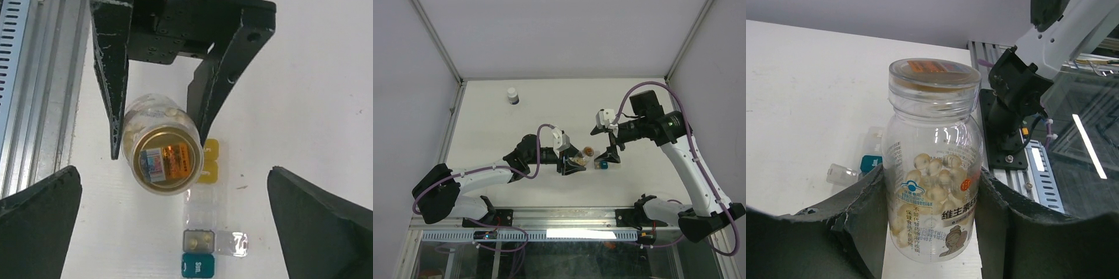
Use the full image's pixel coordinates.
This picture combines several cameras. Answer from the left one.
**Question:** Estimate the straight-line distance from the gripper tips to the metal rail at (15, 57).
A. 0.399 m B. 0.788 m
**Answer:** A

